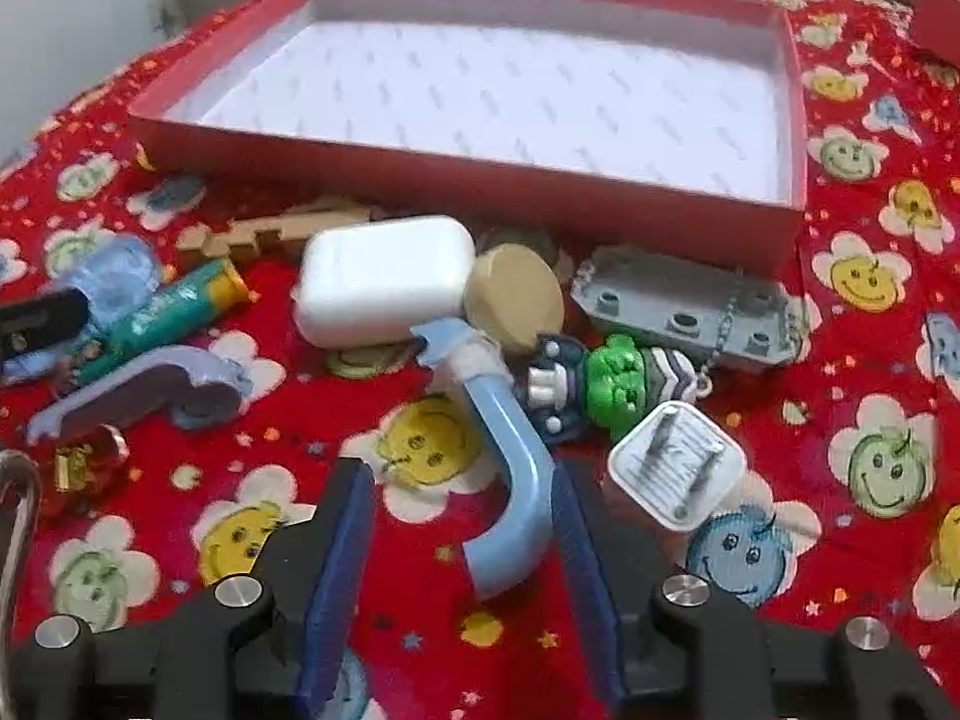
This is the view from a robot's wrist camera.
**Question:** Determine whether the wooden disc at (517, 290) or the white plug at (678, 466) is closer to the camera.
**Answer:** The white plug

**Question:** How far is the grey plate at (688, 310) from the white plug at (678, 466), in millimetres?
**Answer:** 62 millimetres

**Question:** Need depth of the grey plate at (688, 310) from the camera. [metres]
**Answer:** 0.177 metres

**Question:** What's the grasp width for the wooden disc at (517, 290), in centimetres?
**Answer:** 2.9 centimetres

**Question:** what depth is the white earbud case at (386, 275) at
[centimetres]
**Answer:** 18.0 centimetres

